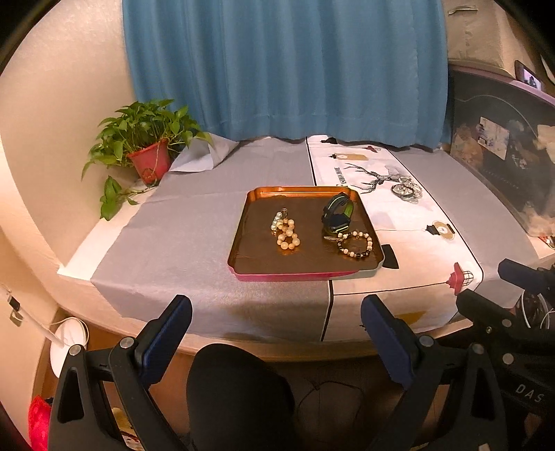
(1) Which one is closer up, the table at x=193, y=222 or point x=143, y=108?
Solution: The table at x=193, y=222.
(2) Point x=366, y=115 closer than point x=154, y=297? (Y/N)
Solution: N.
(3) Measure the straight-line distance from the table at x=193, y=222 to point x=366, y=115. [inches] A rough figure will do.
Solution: 27 inches.
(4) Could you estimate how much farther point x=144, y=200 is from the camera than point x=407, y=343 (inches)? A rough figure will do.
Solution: 20 inches.
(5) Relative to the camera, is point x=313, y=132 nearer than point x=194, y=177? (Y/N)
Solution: N.
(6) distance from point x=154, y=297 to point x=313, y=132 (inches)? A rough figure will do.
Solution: 31 inches.
